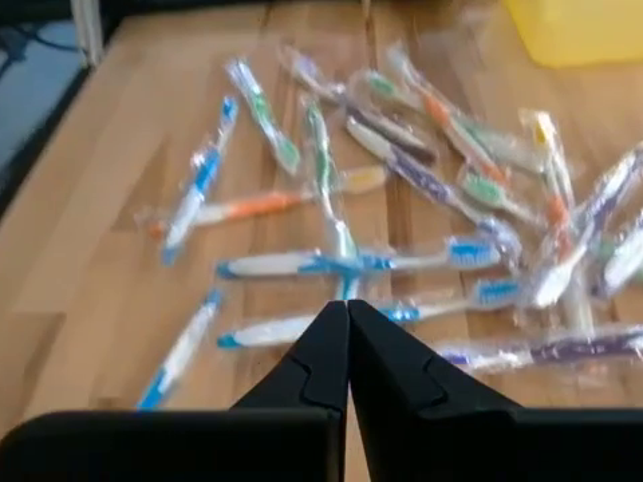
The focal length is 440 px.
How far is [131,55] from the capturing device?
1.589ft

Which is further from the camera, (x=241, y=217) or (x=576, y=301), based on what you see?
(x=241, y=217)

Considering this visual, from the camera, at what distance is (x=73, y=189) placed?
1.179ft

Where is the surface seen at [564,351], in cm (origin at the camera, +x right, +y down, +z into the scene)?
(13.0, 5.9, 23.4)

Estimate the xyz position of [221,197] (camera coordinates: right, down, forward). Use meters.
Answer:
(-0.077, -0.034, 0.334)

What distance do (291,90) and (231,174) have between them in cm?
11.9

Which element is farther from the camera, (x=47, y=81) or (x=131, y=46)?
(x=47, y=81)

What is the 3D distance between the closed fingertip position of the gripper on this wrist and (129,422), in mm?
79

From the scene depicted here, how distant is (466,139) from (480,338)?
16.4 cm

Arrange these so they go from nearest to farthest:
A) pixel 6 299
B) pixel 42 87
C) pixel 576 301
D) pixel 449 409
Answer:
pixel 449 409 → pixel 576 301 → pixel 6 299 → pixel 42 87

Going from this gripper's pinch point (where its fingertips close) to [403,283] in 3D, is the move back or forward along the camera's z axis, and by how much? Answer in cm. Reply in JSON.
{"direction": "forward", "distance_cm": 16.7}

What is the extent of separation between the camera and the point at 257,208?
12.63 inches

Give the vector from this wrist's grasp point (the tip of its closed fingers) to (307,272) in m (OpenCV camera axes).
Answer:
(-0.017, 0.002, 0.172)

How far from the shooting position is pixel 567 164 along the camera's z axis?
12.81 inches

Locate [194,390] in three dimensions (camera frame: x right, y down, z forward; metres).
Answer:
(-0.073, 0.086, 0.247)

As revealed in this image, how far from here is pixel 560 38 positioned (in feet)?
1.226

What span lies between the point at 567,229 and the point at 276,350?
0.630 ft

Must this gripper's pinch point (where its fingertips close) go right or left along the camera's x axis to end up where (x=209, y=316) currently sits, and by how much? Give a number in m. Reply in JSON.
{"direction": "left", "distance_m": 0.079}

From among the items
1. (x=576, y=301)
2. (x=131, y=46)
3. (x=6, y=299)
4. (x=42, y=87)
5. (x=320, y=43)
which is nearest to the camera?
(x=576, y=301)

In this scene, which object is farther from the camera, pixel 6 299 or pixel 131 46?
pixel 131 46

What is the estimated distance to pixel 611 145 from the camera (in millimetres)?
334

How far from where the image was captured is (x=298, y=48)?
457 millimetres

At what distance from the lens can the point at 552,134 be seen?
318 mm

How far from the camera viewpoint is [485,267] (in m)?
0.275

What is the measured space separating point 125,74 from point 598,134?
45.6cm

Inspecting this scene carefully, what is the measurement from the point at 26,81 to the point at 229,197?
7.761 feet

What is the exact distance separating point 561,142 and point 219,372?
0.998 ft
